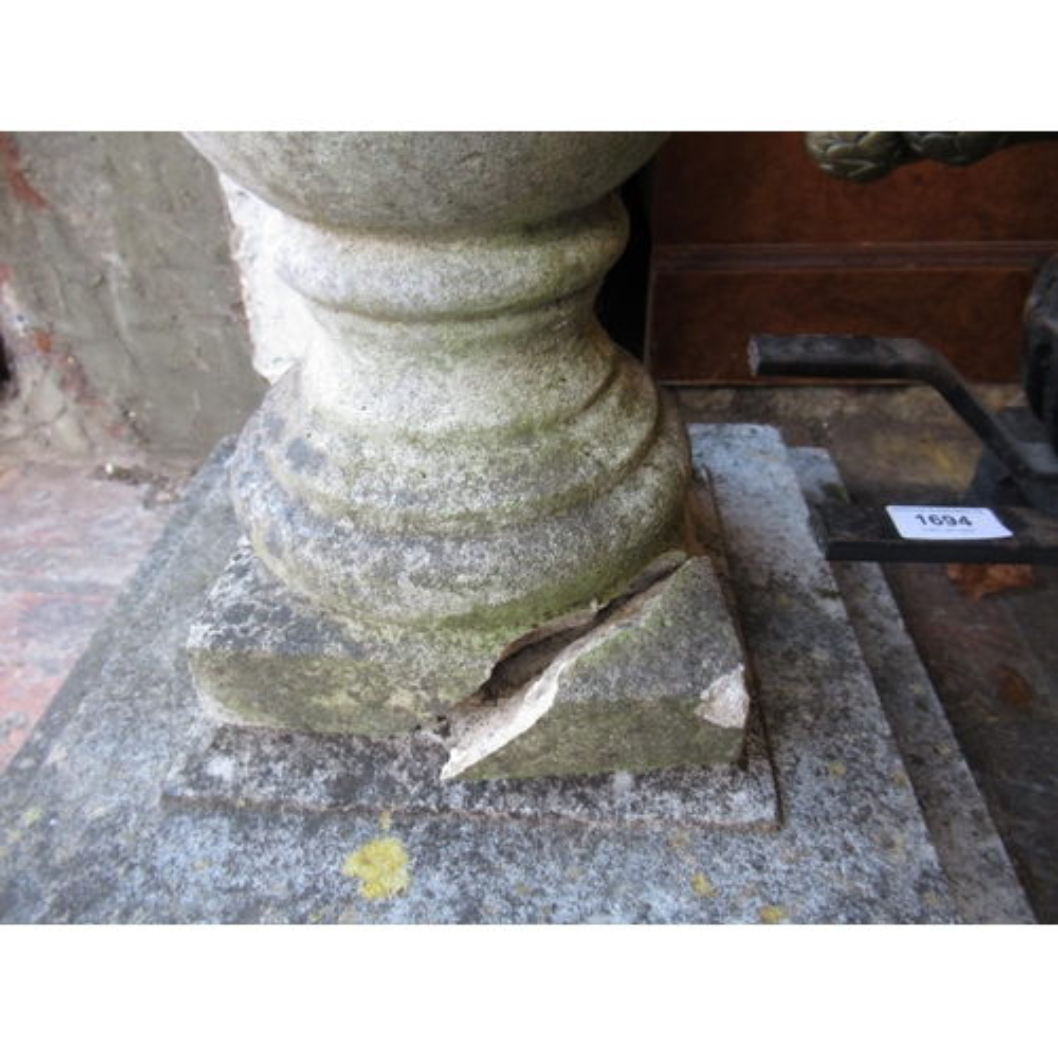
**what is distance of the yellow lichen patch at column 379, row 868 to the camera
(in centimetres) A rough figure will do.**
About 46cm

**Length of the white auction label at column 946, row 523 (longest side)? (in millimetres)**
About 53mm

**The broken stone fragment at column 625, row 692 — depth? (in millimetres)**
About 457mm

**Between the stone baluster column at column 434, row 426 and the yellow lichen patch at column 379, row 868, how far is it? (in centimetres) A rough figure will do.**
About 17cm

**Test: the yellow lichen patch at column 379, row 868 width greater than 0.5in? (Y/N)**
Y

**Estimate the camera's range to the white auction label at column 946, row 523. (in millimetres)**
About 529mm

